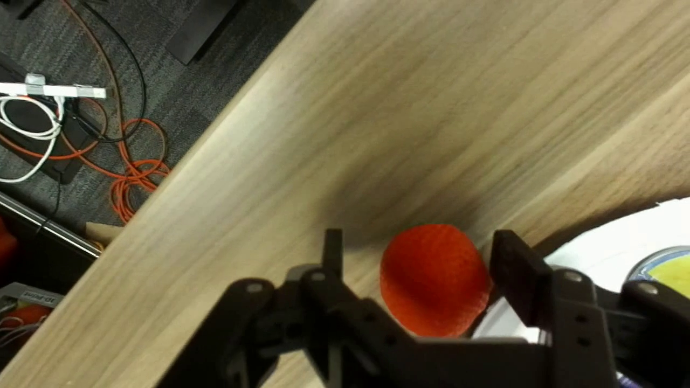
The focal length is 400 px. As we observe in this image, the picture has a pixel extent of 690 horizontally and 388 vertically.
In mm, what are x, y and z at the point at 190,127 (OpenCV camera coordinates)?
(-489, -215, 1236)

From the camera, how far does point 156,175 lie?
1.28 m

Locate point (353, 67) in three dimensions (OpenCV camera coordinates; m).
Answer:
(0.002, -0.050, 0.154)

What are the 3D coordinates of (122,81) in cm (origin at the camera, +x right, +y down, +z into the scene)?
(-67.1, -34.2, 118.0)

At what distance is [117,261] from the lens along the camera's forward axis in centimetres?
18.0

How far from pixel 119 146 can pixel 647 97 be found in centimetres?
136.9

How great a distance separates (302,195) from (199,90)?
1157 millimetres

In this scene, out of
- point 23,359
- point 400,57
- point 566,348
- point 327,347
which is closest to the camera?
point 566,348

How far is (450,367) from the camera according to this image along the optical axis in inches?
3.40

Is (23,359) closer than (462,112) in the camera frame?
No

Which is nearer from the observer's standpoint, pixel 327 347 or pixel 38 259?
pixel 327 347

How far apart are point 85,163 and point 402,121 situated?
1.39 metres

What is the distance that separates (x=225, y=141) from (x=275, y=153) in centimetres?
2.1

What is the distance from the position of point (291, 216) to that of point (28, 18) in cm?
137.8

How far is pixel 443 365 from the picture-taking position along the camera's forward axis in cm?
8.5

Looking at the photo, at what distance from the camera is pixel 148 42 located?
114.5 cm

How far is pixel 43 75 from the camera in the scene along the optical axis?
1.16m

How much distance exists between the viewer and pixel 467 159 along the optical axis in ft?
0.55

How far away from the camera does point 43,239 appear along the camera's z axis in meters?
1.22

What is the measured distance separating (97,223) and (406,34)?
1471mm

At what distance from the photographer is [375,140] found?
165 millimetres

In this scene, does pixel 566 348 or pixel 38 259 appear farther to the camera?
pixel 38 259

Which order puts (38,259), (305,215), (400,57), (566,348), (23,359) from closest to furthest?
(566,348), (400,57), (305,215), (23,359), (38,259)
